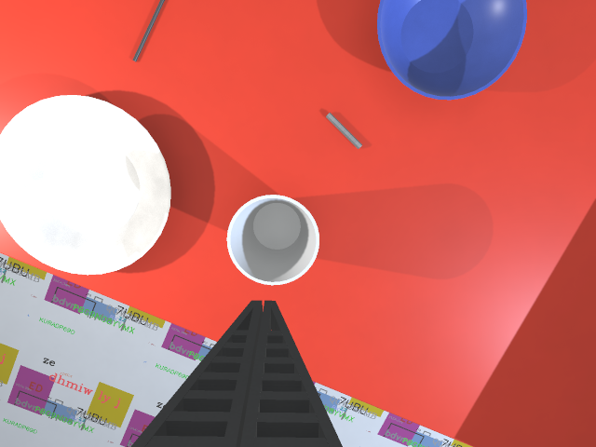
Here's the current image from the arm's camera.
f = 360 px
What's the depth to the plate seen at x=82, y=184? About 14.9 in.
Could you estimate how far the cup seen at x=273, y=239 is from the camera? About 15.4 in.
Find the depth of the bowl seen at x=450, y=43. About 14.1 in.
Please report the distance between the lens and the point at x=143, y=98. About 14.5 in.
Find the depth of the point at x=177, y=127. About 14.7 in.
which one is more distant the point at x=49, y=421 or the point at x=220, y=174 The point at x=49, y=421.
